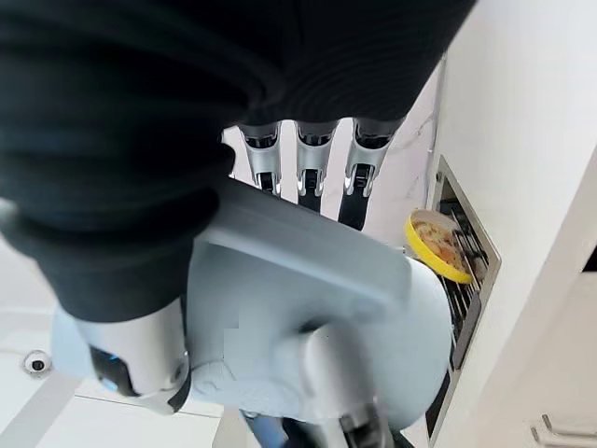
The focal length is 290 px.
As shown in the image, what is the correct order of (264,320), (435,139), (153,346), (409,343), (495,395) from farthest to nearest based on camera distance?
(435,139), (495,395), (409,343), (264,320), (153,346)

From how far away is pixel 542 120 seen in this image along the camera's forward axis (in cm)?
30.0

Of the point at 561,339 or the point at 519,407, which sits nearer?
the point at 561,339

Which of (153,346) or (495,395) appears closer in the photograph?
(153,346)

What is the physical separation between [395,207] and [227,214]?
0.853 m

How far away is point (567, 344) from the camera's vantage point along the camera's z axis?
0.388 m

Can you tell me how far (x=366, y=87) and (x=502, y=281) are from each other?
430 millimetres

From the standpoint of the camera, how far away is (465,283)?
1.698 ft

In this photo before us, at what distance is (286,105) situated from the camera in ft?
0.241

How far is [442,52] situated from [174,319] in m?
0.086

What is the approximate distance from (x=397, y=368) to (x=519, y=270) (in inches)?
12.47

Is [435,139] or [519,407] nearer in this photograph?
[519,407]

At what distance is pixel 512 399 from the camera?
0.512 m

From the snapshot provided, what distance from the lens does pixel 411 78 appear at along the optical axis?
0.068 meters

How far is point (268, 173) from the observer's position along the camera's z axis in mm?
165

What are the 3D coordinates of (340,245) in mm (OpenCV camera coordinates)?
(18, 1, 92)

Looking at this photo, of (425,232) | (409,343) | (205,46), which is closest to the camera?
(205,46)

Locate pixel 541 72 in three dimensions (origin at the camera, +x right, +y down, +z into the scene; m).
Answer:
(0.267, -0.175, 0.299)

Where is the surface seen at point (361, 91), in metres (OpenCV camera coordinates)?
(0.018, -0.035, 0.069)

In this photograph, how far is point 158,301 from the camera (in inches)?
2.40

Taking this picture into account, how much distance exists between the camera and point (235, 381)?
104 mm

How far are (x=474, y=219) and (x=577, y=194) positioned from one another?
0.786 feet

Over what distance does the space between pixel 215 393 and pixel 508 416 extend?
694mm
